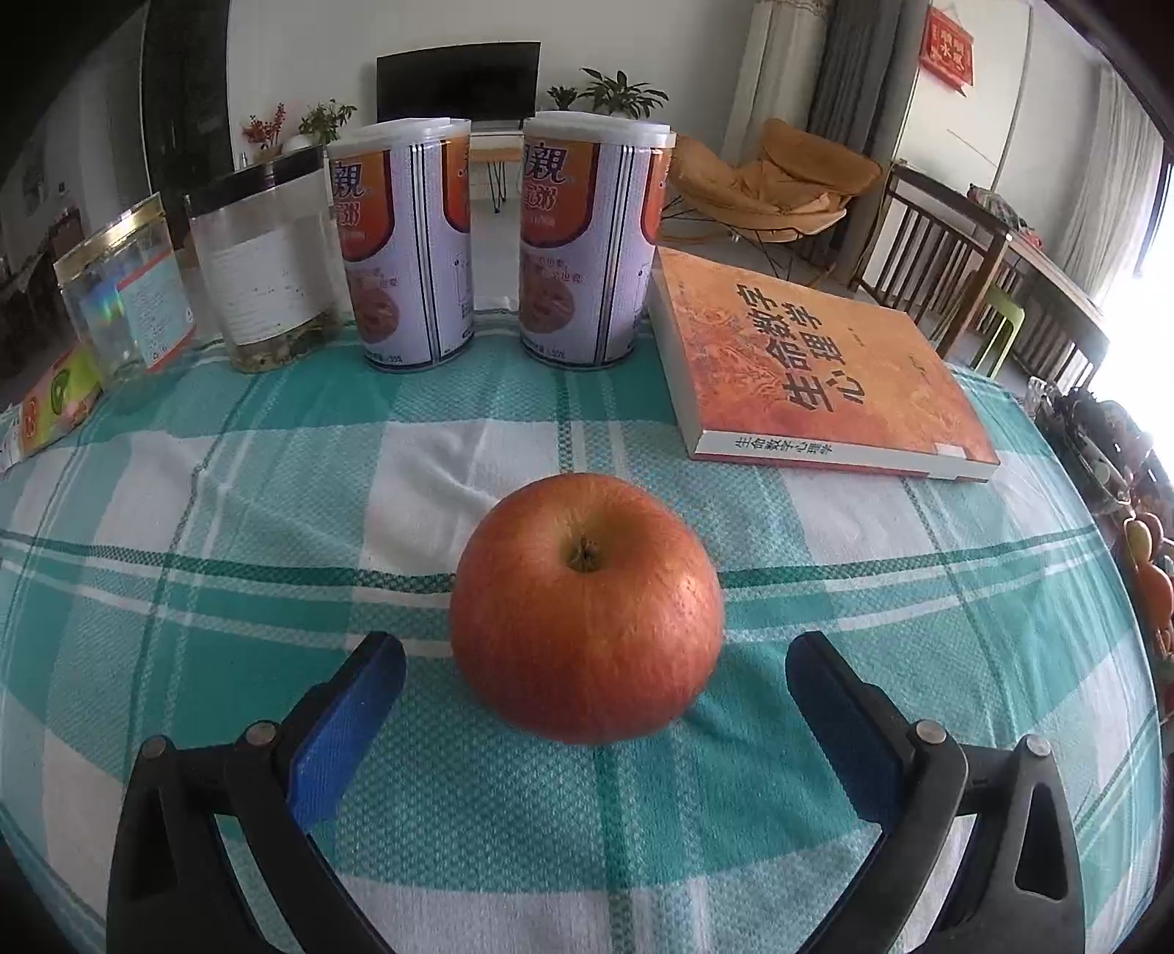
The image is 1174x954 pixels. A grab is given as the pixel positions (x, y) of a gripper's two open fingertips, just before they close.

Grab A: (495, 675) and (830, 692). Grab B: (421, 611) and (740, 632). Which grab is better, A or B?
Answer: B

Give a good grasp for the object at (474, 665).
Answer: [[425, 594], [744, 659]]

